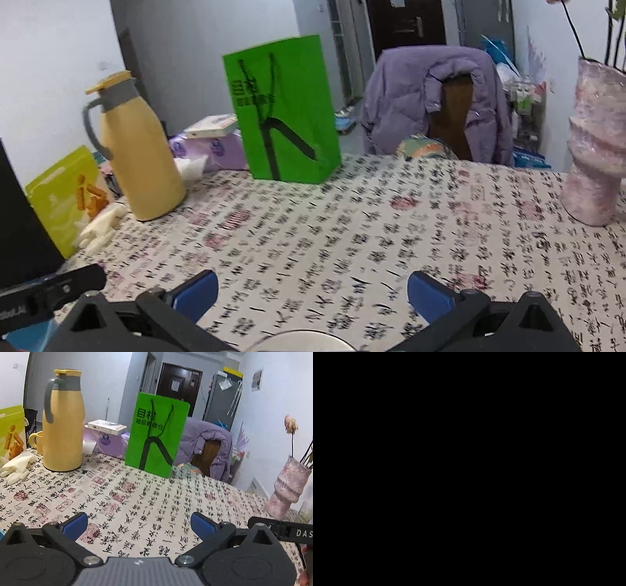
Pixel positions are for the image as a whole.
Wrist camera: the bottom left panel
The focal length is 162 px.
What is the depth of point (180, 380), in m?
3.979
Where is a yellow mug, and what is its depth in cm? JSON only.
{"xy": [36, 441], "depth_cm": 52.8}
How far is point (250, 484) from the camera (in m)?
1.350
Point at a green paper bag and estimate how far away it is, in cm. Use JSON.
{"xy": [155, 436], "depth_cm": 52.7}
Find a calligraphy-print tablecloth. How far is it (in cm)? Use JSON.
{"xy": [140, 493], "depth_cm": 45.6}
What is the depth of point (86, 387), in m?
2.615
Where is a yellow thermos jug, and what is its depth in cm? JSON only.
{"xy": [62, 425], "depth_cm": 40.1}
